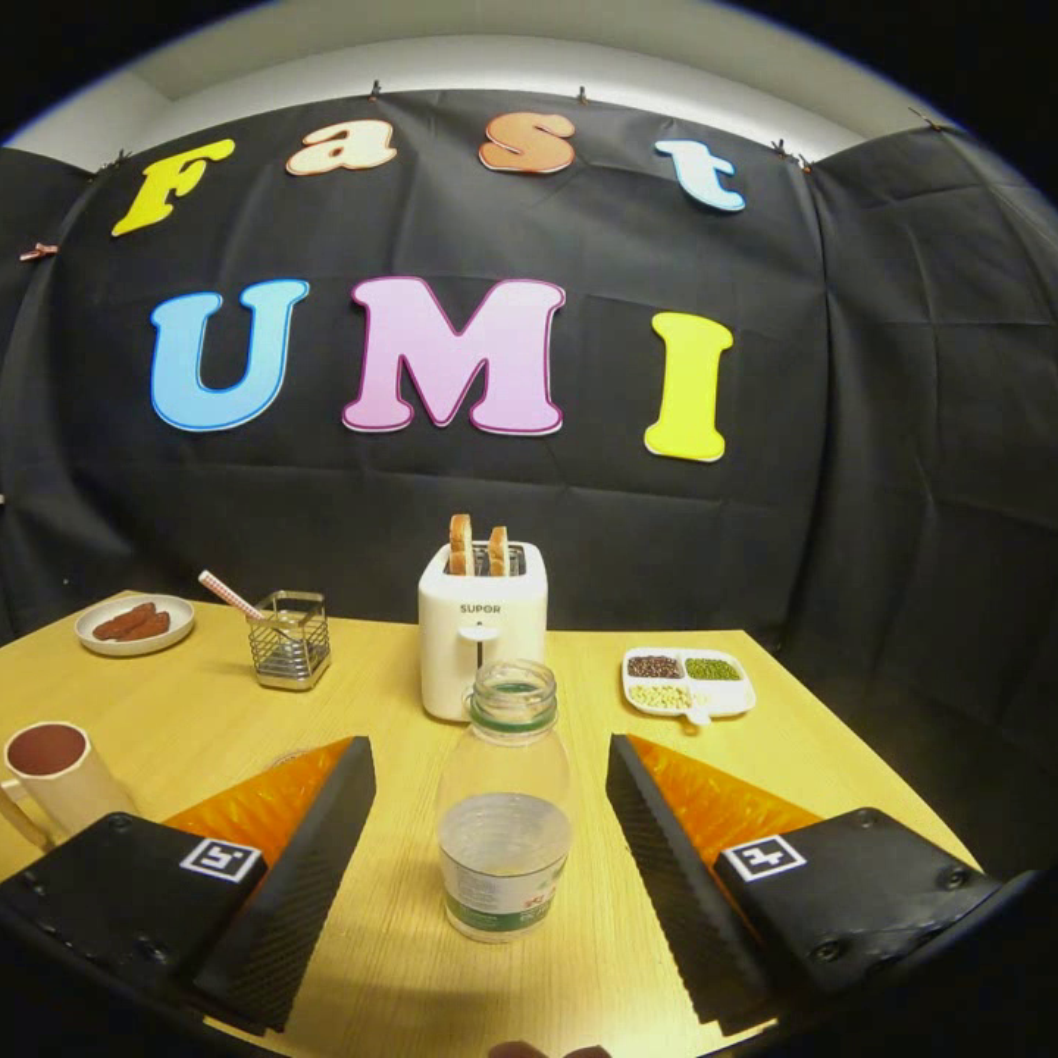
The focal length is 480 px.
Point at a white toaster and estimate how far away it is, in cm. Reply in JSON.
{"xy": [481, 612], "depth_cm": 42.2}
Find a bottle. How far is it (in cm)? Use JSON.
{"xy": [501, 803], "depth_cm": 14.7}
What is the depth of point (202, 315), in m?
0.650
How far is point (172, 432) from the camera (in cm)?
69.6
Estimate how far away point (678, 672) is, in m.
0.531
